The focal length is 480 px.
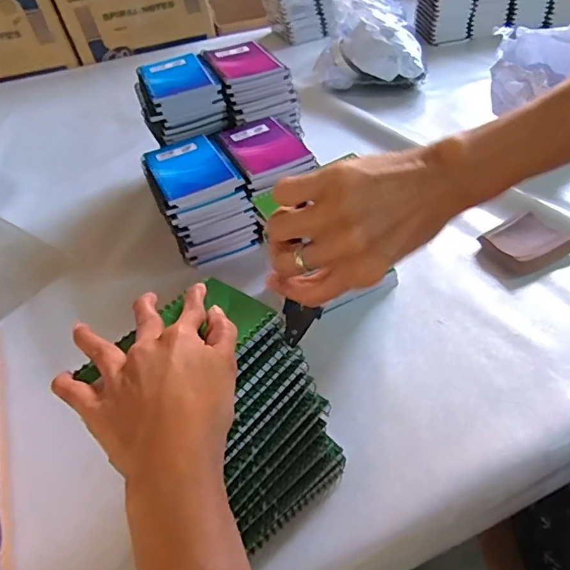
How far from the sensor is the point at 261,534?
1.283ft

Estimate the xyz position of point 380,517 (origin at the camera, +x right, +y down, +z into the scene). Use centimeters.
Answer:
(7.9, 18.2, 39.4)

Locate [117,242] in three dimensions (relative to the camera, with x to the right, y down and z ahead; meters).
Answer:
(-0.223, -0.063, 0.702)

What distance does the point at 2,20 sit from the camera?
1.17 metres

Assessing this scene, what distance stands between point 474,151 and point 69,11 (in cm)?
125.8

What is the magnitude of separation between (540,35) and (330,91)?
1.344 ft

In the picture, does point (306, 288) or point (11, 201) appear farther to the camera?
point (11, 201)

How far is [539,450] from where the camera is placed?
398 millimetres

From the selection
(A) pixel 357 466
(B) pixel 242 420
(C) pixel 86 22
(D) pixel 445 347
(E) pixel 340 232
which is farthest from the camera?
(C) pixel 86 22

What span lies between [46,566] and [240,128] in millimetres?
513

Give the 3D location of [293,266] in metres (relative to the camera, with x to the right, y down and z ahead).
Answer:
(0.007, -0.012, 0.293)

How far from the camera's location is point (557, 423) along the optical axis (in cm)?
41.0

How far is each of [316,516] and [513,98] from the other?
25.15 inches

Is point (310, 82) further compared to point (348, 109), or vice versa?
point (310, 82)

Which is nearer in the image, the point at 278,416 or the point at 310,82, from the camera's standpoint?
the point at 278,416

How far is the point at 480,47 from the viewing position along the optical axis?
3.467 feet

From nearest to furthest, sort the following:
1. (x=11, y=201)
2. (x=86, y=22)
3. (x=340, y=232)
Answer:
(x=340, y=232), (x=11, y=201), (x=86, y=22)

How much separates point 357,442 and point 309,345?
112mm

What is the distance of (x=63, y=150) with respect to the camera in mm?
955

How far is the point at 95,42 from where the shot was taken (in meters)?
1.25

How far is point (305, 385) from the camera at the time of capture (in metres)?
0.39

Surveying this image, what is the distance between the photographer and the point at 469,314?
51.7 cm

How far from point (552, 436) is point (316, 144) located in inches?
24.37
